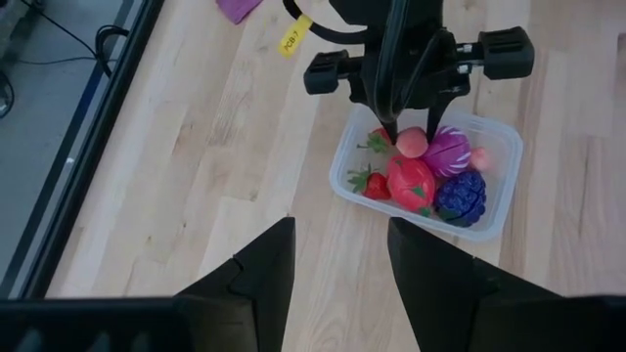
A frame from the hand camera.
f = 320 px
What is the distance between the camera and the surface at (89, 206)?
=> 43.9 cm
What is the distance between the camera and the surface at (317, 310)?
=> 35.0 cm
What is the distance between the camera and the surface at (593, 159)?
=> 33.7 cm
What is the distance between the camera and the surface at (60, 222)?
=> 42.1 cm
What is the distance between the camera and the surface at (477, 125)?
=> 32.0 cm
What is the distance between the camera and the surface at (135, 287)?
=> 39.6 cm
